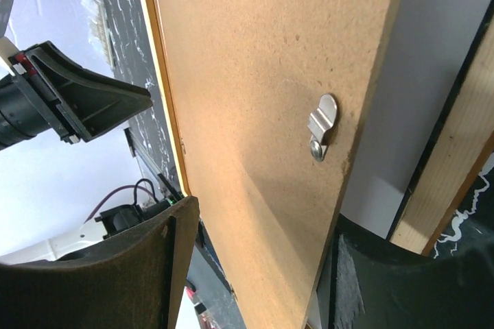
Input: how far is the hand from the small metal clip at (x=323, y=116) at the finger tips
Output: 0.073 m.
